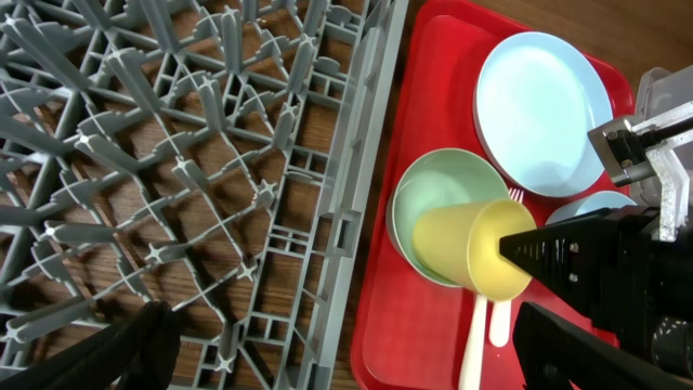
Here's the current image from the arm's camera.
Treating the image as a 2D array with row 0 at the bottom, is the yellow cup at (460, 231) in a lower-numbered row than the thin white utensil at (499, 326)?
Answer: no
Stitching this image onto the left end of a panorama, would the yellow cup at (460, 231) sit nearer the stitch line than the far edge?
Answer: yes
